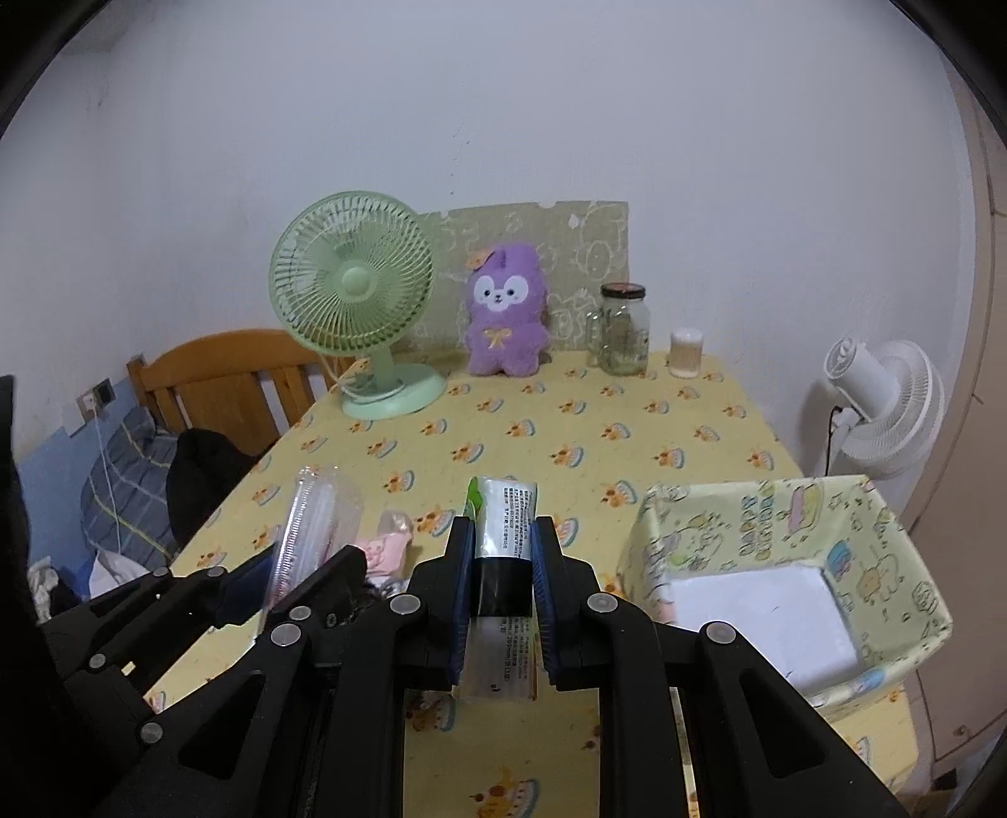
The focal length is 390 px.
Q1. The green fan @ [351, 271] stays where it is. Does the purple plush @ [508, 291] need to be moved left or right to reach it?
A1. left

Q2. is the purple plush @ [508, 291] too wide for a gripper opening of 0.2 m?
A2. no

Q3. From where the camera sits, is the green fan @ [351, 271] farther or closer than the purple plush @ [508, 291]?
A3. closer

